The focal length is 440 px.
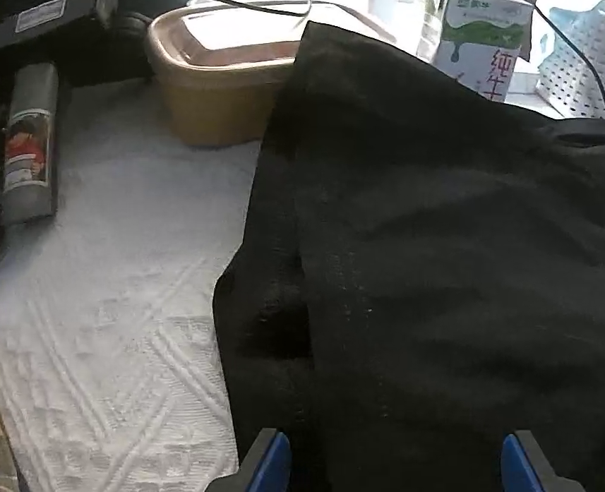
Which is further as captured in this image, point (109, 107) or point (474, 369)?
point (109, 107)

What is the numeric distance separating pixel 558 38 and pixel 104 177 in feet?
1.217

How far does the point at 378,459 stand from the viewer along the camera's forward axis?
0.384 ft

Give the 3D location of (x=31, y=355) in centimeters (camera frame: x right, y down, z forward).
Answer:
(-12.0, 3.9, 15.7)

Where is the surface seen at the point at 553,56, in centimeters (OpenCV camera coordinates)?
(21.5, -18.7, 32.6)

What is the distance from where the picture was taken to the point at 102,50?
241 millimetres

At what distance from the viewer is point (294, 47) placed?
9.63 inches

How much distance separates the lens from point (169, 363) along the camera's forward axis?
0.513ft

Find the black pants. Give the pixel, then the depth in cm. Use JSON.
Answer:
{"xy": [507, 286], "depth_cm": 16.5}

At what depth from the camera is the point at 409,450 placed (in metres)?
0.118

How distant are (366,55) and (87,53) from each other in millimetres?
171

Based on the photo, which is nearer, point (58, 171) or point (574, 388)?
point (574, 388)

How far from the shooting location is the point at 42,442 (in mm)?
131

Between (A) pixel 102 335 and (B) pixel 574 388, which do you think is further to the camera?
(A) pixel 102 335

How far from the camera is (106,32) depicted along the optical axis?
23.0cm

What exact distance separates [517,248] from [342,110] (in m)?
0.113

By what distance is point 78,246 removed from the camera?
20.4cm

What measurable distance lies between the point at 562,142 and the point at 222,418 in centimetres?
25.5
